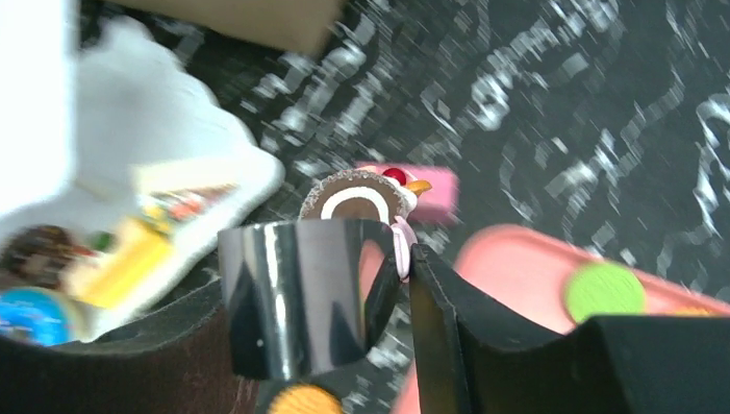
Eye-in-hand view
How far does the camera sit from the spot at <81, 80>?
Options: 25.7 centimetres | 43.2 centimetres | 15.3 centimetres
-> 43.2 centimetres
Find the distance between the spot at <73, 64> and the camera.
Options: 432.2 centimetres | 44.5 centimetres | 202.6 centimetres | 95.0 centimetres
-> 44.5 centimetres
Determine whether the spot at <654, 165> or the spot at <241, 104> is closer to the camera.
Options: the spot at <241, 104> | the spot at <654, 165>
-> the spot at <654, 165>
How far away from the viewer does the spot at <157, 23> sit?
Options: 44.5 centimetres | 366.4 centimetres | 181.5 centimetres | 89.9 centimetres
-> 44.5 centimetres
